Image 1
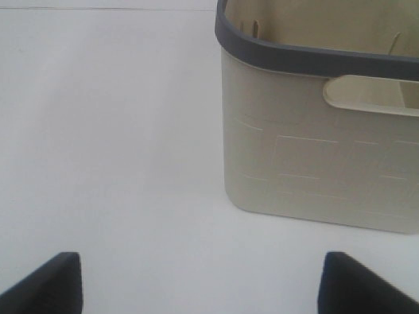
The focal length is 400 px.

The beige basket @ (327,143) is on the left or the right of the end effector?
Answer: Should be right.
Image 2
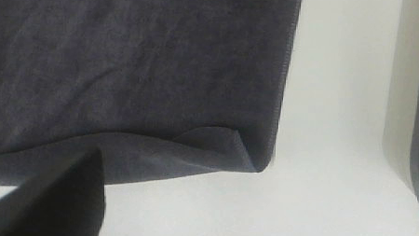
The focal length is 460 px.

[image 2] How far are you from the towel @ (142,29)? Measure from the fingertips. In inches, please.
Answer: The fingertips are 15.0in from the towel @ (142,29).
